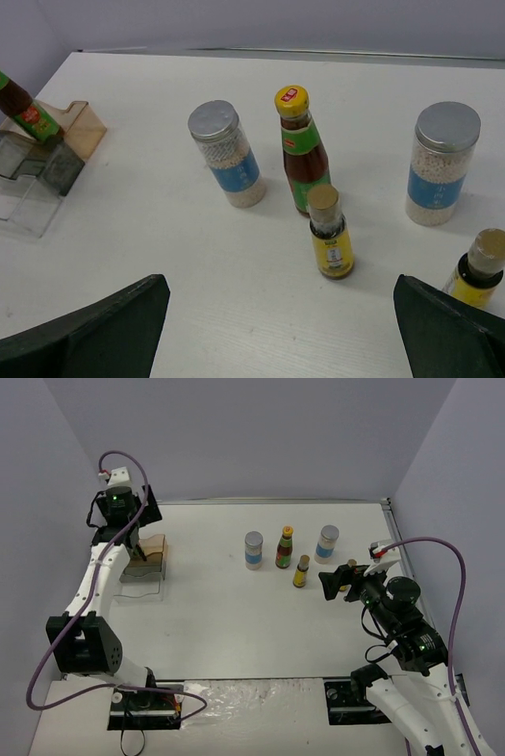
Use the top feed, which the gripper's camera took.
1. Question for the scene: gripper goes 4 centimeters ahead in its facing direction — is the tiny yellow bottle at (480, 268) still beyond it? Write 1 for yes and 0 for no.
1
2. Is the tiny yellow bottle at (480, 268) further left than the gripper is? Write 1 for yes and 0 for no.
0
